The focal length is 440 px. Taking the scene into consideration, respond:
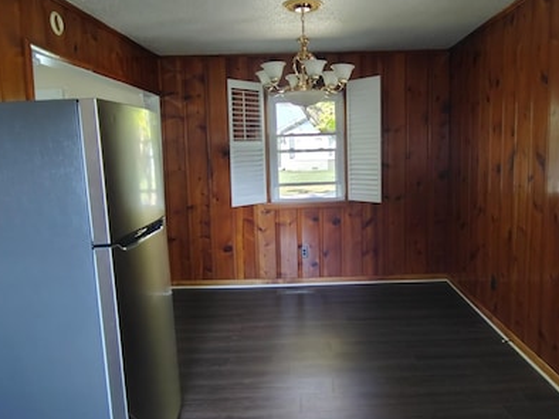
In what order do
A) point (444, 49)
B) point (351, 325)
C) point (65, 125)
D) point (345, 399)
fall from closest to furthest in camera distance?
point (65, 125), point (345, 399), point (351, 325), point (444, 49)

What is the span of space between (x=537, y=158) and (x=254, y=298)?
9.32 feet

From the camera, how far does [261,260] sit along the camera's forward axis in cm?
482

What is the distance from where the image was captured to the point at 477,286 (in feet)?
12.6

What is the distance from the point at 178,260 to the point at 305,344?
2124mm

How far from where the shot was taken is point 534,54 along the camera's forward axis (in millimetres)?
2698

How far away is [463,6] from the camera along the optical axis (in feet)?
9.73

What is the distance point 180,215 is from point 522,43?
3.58 meters

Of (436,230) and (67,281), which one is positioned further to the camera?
(436,230)

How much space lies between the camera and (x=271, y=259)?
481 centimetres

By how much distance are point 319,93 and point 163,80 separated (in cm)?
218

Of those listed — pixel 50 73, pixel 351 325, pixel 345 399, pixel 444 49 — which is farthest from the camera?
pixel 444 49

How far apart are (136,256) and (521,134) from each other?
2.61m

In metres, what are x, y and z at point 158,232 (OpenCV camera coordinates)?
(-0.60, 0.11, 2.25)

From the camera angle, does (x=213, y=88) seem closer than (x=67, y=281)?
No

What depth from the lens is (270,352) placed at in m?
3.20

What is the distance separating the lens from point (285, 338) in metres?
3.42

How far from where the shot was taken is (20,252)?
1.77 meters

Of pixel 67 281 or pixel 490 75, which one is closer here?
pixel 67 281

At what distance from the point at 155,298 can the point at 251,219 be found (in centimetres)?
264

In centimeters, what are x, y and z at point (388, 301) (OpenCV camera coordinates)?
(105, 89, 412)

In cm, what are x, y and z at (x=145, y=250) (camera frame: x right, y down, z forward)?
(-60, 19, 206)

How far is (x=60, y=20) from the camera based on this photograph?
2893 mm
